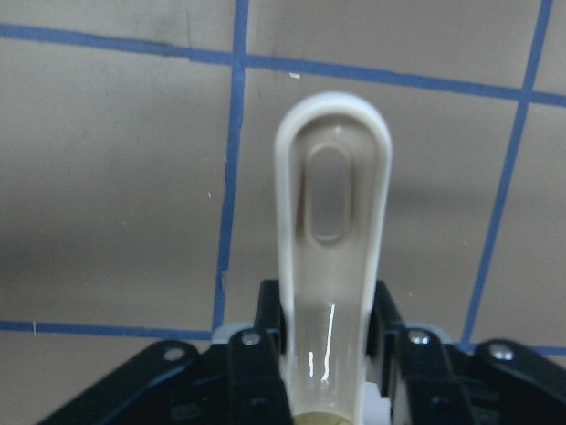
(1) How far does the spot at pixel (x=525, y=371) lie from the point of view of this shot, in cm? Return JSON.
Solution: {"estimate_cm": 9}
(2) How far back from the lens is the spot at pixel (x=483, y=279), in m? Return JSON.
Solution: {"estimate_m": 0.39}
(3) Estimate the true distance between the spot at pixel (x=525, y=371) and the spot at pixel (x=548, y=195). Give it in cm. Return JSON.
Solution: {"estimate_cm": 33}
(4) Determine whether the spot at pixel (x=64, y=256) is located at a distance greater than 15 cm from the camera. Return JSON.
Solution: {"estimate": true}
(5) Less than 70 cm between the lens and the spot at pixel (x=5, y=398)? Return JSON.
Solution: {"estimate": true}
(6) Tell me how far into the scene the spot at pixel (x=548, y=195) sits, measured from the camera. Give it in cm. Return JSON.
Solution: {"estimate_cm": 37}
